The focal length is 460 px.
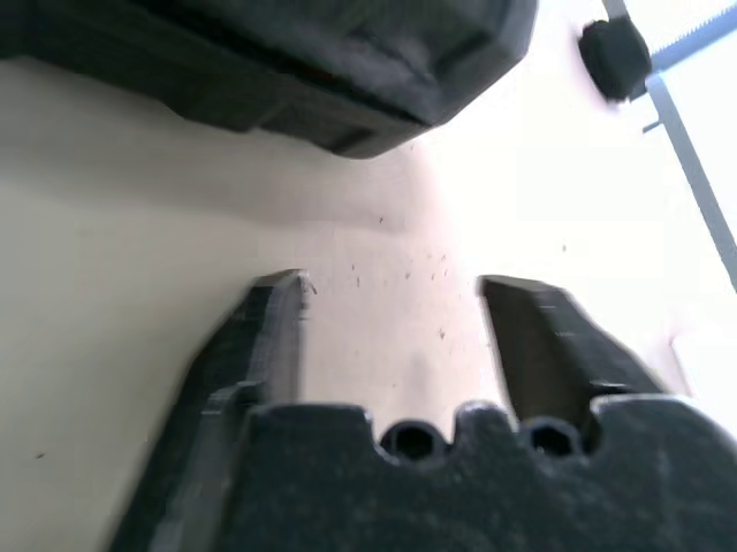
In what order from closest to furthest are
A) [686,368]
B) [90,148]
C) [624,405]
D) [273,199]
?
1. [624,405]
2. [90,148]
3. [273,199]
4. [686,368]

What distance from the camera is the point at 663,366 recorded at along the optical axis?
31.0 cm

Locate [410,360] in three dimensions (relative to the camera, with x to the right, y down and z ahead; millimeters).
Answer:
(14, 26, 133)

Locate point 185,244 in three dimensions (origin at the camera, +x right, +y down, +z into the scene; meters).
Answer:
(-0.036, -0.006, 0.093)

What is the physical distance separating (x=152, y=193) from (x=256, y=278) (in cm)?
2.8

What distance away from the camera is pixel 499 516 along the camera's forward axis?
0.050 meters

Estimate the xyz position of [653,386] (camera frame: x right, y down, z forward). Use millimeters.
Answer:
(43, 17, 67)

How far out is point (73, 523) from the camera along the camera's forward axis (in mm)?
69

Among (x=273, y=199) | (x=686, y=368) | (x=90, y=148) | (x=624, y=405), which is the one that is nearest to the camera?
(x=624, y=405)

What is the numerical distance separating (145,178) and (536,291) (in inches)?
3.18

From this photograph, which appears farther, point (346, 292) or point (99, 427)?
point (346, 292)

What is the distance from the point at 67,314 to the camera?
0.077m

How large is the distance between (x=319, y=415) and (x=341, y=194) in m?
0.087

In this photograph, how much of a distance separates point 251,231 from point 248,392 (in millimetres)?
49

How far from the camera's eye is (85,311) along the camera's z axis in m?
0.079

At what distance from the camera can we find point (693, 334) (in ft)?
1.072

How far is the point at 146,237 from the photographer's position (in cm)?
8.9

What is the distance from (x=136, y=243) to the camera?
87mm

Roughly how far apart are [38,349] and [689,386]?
38.6 centimetres

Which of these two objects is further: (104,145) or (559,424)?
(104,145)

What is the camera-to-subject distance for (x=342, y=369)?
0.114 metres
